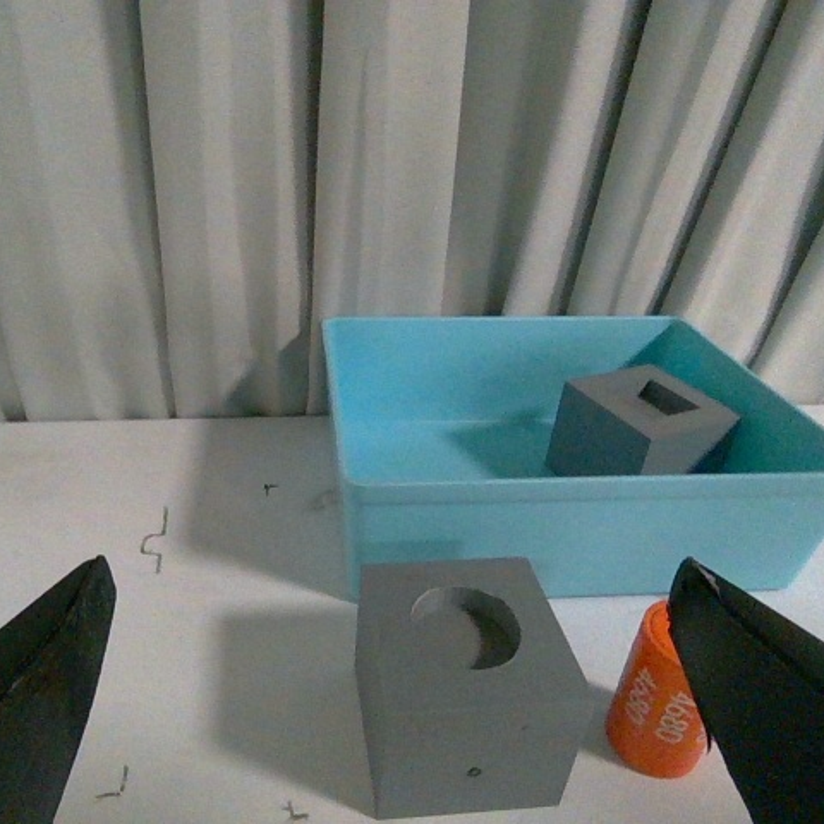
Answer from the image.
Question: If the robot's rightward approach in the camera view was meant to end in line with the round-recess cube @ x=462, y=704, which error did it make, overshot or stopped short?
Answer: stopped short

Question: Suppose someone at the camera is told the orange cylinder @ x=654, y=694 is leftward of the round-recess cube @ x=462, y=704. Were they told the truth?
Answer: no

